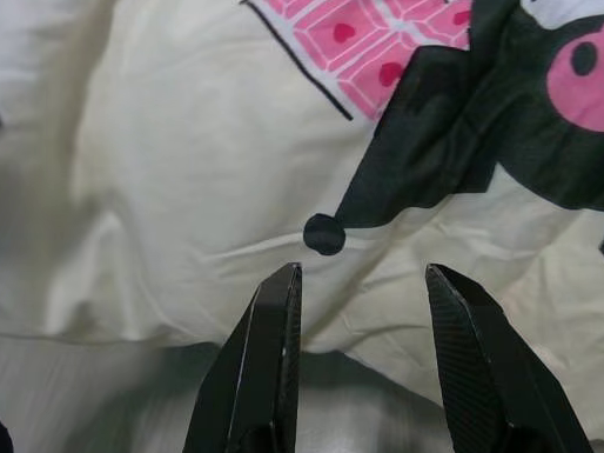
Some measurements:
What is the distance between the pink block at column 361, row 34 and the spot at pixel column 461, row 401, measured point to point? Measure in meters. 0.146
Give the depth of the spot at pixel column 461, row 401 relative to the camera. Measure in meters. 0.089
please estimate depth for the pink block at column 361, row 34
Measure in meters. 0.188
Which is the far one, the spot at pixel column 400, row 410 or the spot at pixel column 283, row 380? spot at pixel column 400, row 410
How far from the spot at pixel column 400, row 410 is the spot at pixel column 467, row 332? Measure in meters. 0.514
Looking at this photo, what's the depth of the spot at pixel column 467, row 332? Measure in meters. 0.088
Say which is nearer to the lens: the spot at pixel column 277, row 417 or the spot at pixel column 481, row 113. spot at pixel column 277, row 417
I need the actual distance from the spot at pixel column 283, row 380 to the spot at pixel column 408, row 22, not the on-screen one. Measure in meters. 0.157
